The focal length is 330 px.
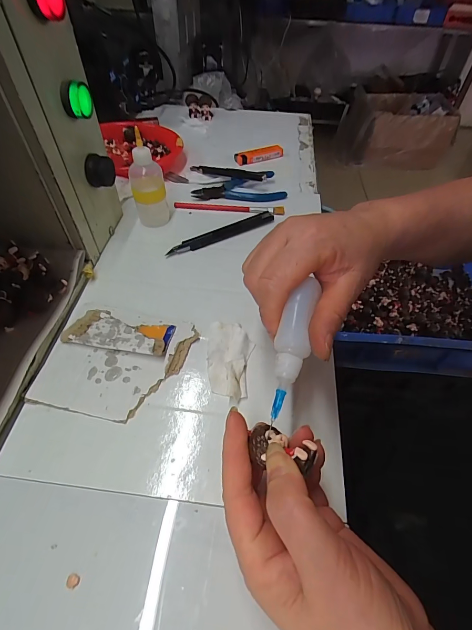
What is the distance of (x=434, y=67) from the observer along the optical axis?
2059 mm

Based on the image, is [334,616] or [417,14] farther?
[417,14]

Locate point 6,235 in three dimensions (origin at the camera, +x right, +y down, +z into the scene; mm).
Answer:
(-228, -79, 327)

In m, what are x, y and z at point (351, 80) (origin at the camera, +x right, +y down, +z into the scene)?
(0.651, -1.319, 1.854)

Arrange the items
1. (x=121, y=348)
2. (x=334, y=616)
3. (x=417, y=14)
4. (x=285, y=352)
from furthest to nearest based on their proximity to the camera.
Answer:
(x=417, y=14)
(x=121, y=348)
(x=285, y=352)
(x=334, y=616)

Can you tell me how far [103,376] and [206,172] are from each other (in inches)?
13.63

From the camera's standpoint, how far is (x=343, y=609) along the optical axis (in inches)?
5.44

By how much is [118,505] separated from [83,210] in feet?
0.88

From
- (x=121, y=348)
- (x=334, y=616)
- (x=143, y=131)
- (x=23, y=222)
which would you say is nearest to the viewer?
(x=334, y=616)

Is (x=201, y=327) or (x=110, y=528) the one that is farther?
(x=201, y=327)

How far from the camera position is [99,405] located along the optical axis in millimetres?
264

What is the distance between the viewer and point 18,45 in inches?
8.97

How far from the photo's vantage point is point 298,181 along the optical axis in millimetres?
498

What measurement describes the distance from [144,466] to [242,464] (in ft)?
0.30

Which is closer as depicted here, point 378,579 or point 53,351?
point 378,579

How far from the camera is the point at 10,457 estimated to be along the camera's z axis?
240mm

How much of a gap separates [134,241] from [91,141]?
4.33 inches

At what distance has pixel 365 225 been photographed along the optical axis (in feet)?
0.75

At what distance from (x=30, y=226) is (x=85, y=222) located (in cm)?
5.0

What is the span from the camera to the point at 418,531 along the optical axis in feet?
0.83

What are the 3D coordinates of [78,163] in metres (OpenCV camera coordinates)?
(-0.151, -0.145, 0.316)

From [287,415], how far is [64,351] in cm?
20.1

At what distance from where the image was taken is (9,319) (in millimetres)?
287
